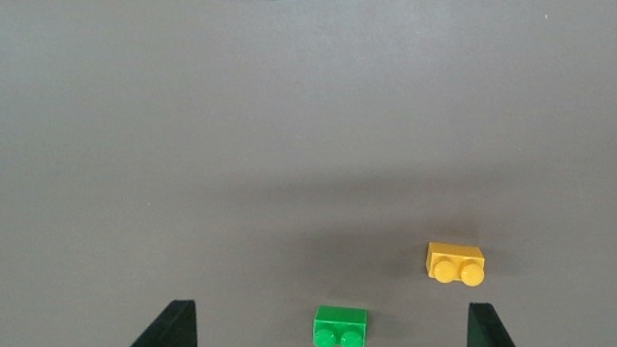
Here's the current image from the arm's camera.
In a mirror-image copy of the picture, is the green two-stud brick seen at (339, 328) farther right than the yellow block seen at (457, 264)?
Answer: yes
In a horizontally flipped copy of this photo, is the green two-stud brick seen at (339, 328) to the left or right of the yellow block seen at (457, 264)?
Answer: right
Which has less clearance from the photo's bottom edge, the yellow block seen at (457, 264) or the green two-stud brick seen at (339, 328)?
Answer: the green two-stud brick
